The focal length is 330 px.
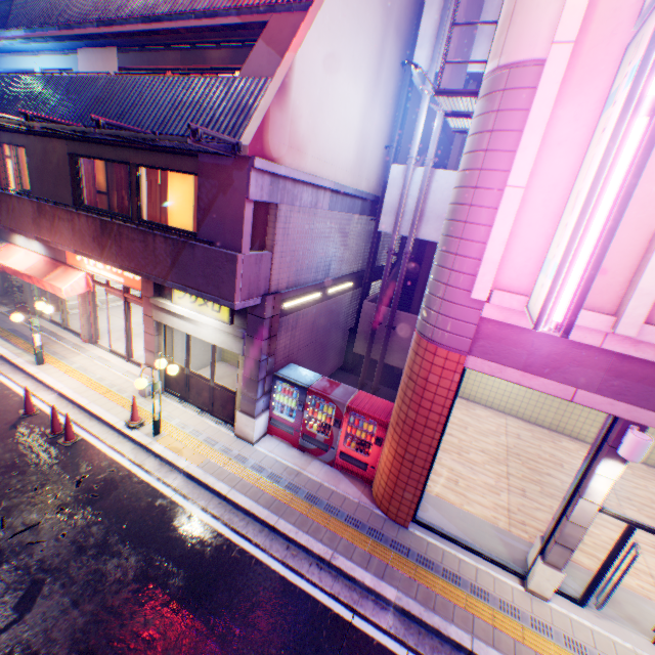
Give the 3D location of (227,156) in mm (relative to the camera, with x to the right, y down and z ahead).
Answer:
(-1939, -3331, 6363)

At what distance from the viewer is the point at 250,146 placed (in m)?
6.14

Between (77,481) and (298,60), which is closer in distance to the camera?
(298,60)

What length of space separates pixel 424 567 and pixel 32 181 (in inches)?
674

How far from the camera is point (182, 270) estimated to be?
764cm

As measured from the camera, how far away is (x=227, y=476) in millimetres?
8172

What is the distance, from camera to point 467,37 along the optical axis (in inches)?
288

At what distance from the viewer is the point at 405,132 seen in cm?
1351

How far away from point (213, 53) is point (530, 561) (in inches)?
590

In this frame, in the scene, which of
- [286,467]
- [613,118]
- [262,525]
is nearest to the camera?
[613,118]

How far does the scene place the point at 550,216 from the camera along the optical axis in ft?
16.5

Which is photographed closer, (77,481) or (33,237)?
(77,481)

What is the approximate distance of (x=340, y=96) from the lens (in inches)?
329

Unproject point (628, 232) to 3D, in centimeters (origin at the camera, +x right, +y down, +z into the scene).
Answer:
(430, -135, 467)

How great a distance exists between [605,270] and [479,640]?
6.58m

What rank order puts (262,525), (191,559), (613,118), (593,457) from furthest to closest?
1. (262,525)
2. (191,559)
3. (593,457)
4. (613,118)

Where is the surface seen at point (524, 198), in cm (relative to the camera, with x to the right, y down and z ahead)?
(308, -202, 512)

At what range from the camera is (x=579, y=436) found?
40.1ft

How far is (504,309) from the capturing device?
555 cm

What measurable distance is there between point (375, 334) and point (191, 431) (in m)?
6.72

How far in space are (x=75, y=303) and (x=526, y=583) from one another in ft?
63.4

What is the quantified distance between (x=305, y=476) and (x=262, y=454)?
136 cm

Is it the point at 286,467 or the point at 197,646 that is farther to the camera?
the point at 286,467
